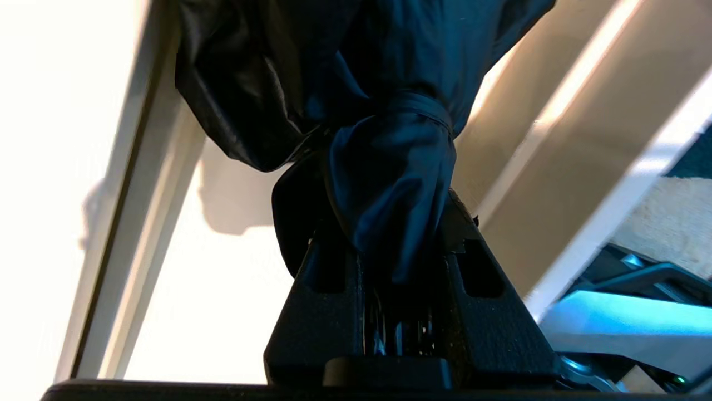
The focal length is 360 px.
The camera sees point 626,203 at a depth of 16.4 cm.
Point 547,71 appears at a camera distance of 21.2 cm.
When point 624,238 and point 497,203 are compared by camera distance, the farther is point 624,238.
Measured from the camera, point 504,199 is 21.8 cm away.
